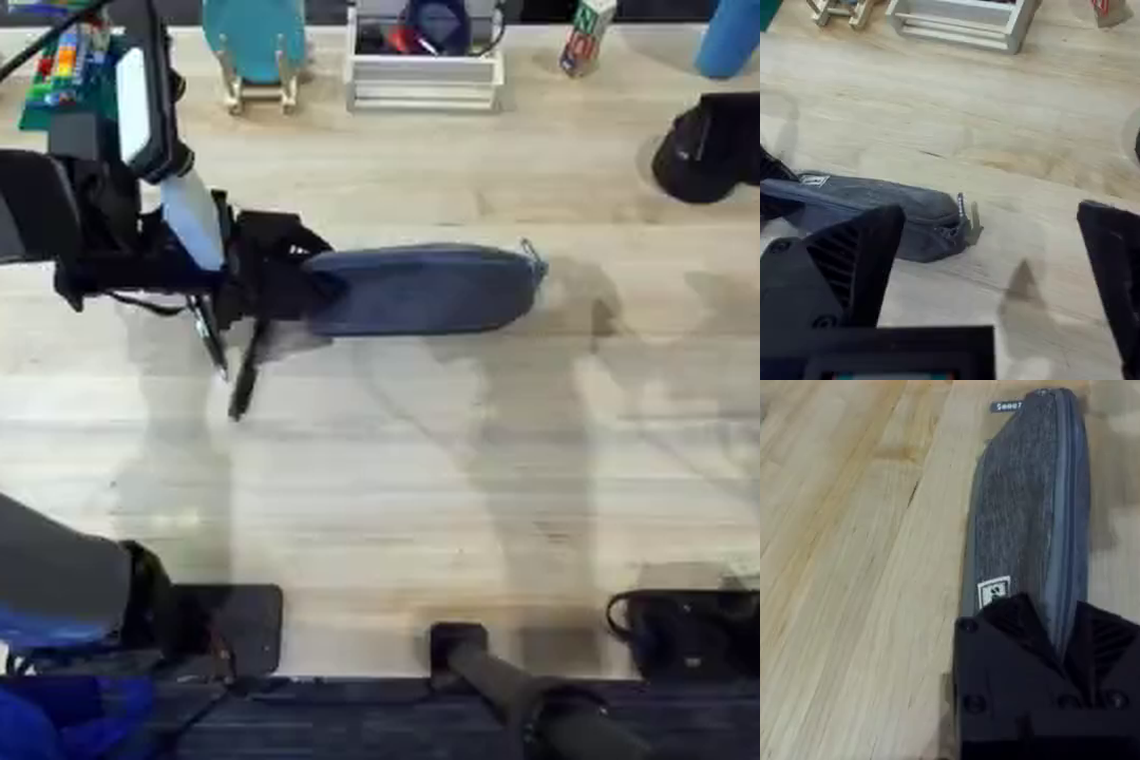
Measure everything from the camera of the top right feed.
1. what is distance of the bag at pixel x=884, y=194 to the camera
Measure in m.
~0.411 metres
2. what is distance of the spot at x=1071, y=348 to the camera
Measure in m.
~0.377 metres
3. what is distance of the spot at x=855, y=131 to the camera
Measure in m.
~0.537 metres
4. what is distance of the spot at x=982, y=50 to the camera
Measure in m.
~0.520 metres
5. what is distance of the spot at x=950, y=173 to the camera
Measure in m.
~0.476 metres
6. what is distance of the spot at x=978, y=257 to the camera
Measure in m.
~0.433 metres
